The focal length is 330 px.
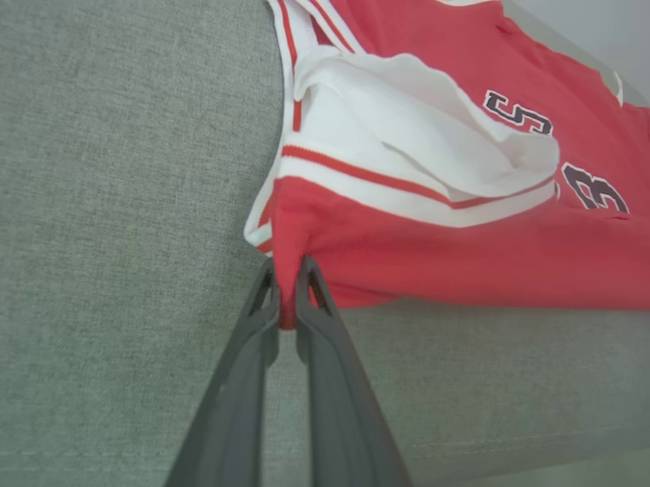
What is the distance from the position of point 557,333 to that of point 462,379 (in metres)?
0.083

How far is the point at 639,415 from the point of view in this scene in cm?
23.3

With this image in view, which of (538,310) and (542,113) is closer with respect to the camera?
(538,310)

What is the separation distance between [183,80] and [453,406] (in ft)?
0.640

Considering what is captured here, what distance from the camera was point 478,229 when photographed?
0.152 meters

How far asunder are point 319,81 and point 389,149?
4.3cm

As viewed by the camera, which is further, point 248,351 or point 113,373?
point 113,373

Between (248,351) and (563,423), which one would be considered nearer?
(248,351)

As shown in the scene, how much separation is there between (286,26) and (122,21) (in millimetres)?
77

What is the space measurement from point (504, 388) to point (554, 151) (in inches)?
4.82

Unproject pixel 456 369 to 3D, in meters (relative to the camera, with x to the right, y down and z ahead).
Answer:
(0.064, 0.062, 0.167)

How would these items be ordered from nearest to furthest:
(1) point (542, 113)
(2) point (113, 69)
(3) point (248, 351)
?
(3) point (248, 351) → (2) point (113, 69) → (1) point (542, 113)

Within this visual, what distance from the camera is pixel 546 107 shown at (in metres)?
0.271

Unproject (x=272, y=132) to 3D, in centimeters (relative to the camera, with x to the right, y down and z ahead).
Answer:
(-2.4, -5.1, 14.9)

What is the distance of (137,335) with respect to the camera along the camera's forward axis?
4.13 inches

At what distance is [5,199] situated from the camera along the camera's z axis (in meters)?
0.095

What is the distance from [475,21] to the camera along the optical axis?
251mm

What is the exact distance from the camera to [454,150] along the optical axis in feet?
0.521

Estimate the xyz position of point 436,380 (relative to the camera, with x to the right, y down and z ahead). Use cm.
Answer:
(5.3, 6.6, 16.1)

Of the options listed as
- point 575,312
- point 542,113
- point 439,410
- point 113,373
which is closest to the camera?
point 113,373

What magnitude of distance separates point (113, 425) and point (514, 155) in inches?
7.96

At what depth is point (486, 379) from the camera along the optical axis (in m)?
0.175

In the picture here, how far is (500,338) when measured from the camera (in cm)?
18.5
